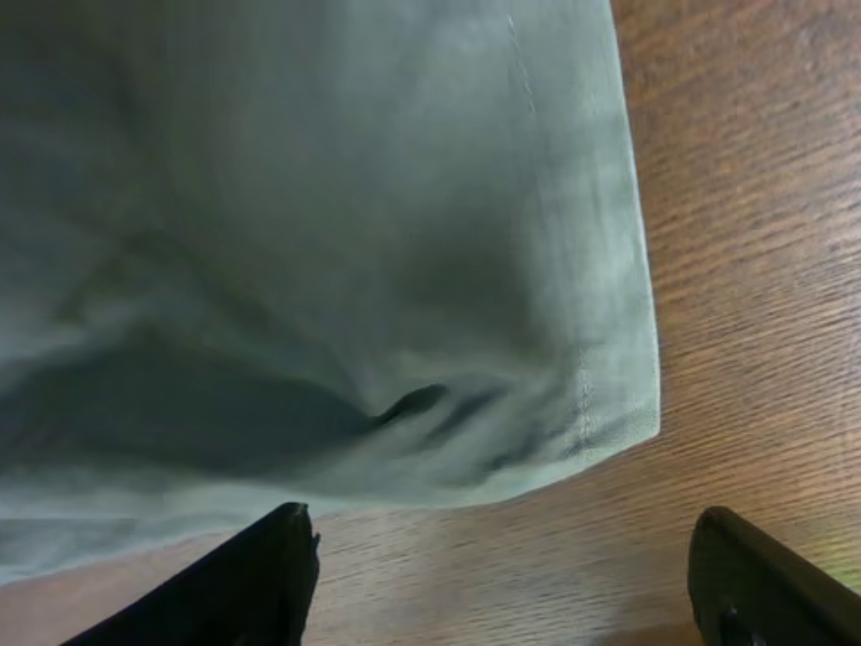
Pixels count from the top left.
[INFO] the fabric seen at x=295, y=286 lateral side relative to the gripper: left
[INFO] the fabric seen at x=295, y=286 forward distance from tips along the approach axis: 6.3 cm
